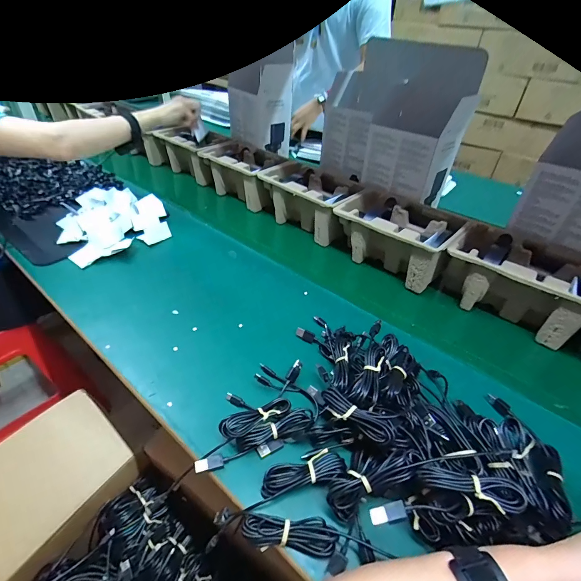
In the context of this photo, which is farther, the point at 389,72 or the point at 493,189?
the point at 493,189

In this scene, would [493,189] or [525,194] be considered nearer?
[525,194]

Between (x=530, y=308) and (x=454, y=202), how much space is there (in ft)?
1.994

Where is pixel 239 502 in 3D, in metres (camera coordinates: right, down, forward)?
(-0.053, 0.222, 0.348)

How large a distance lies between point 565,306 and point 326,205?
42.8 centimetres

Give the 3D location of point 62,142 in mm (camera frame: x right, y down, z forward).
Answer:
(-459, -298, 666)

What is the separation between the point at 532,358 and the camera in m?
0.559

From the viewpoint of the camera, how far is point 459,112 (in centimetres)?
59.9

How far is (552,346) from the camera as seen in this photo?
1.764 feet

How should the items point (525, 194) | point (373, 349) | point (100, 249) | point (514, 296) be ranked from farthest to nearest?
point (100, 249), point (525, 194), point (514, 296), point (373, 349)

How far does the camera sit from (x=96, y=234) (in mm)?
688

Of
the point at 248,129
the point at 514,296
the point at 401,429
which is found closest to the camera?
the point at 401,429

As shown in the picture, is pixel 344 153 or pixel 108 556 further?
pixel 344 153

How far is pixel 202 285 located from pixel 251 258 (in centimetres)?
11.9

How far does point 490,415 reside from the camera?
0.445 metres

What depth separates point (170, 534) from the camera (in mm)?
565

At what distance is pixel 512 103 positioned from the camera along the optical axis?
1579 millimetres

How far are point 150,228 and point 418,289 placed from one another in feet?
1.871

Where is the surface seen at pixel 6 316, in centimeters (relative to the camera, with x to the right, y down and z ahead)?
(-72.6, 6.6, 84.7)

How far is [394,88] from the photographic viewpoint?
2.449ft

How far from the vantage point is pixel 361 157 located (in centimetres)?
78.5

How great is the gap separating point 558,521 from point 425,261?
0.379 m

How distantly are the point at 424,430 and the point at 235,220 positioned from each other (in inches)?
29.23
